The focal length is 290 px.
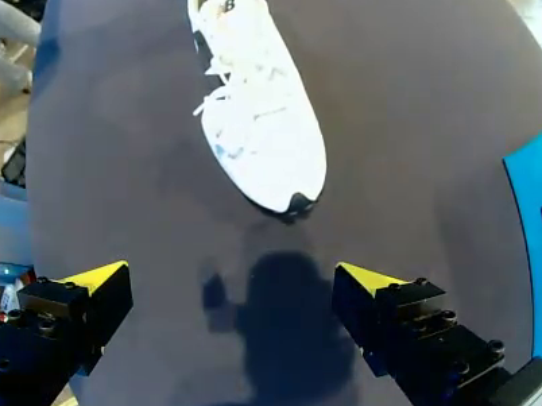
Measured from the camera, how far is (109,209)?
0.29 metres

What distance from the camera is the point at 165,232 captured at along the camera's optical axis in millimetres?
287

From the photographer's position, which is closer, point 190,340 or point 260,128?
point 260,128

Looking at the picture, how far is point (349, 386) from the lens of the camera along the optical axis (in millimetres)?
259

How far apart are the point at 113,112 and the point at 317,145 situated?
0.849 feet

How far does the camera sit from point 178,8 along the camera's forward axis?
332 millimetres

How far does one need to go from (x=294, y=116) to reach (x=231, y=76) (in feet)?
0.22

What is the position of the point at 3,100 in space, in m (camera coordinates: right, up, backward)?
(-1.807, 0.634, -1.183)

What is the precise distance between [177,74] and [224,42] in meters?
0.12

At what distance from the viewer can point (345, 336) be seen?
269 millimetres

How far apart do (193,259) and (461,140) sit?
0.35 metres

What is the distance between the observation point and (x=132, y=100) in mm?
311

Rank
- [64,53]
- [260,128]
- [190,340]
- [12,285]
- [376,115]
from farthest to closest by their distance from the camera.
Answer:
[12,285], [64,53], [376,115], [190,340], [260,128]

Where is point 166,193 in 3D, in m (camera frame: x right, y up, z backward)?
(-0.113, 0.009, -0.293)

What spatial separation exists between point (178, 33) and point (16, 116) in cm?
166.1

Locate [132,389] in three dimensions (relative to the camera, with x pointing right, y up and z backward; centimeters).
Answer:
(-15.3, -23.4, -26.0)

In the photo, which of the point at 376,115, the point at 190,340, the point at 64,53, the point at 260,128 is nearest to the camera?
the point at 260,128

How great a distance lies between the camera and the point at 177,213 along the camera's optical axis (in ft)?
0.95

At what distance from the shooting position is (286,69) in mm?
231

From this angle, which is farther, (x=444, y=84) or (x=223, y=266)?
(x=444, y=84)

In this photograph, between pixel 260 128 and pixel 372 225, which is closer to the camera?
pixel 260 128

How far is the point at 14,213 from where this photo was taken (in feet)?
1.63

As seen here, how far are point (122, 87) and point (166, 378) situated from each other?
37.0 cm
